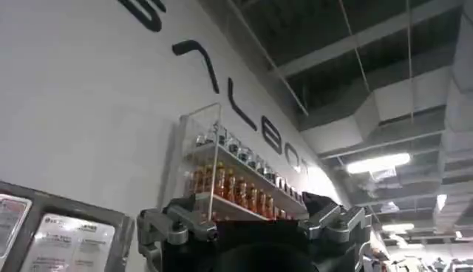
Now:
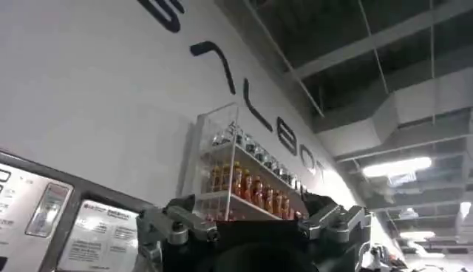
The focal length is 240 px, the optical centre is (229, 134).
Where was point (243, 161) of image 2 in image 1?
[226, 161]
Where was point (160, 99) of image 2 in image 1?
[140, 100]
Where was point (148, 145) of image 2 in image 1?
[127, 148]
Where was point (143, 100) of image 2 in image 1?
[122, 102]
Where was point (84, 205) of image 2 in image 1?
[45, 219]
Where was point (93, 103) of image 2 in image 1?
[68, 106]
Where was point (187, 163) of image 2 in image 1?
[169, 165]
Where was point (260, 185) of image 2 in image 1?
[244, 185]
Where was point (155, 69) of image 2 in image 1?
[135, 70]
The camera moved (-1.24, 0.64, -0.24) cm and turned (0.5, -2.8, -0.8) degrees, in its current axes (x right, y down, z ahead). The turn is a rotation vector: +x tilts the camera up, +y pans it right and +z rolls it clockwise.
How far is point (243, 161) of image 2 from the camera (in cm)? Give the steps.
Match in image 1: (226, 161)
Lens distortion: small
Corrected for the turn = (226, 161) rotated by (-0.5, 2.8, 0.8) degrees = (237, 163)
Disparity in x = 237 − 243 = -6 px, too small to triangulate
Estimated depth ≈ 53.8 cm
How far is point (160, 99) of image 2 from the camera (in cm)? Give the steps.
Match in image 1: (140, 100)
Lens distortion: small
Corrected for the turn = (140, 100) rotated by (-0.5, 2.8, 0.8) degrees = (154, 102)
Disparity in x = 154 − 160 = -6 px, too small to triangulate
Estimated depth ≈ 49.1 cm
